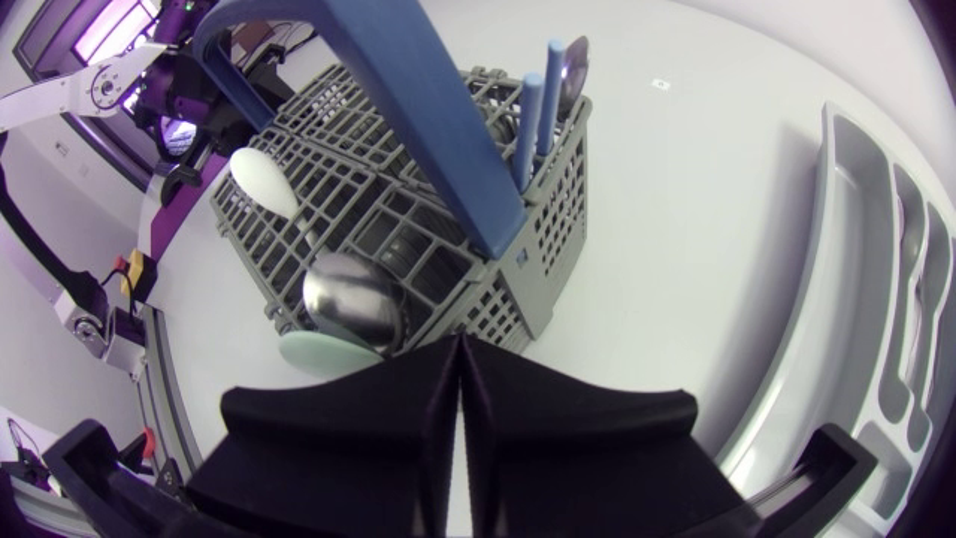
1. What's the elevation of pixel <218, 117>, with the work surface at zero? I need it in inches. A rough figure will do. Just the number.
6
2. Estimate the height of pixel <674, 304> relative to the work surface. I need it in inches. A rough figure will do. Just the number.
0
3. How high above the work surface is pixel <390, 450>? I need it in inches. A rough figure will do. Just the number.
7
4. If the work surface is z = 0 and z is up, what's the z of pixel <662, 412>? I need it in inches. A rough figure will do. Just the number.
6
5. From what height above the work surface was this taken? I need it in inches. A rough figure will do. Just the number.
8
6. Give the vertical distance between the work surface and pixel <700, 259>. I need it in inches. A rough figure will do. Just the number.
0
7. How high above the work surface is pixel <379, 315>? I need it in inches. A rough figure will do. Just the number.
5
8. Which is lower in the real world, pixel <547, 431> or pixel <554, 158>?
pixel <554, 158>
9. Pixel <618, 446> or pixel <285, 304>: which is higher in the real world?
pixel <618, 446>
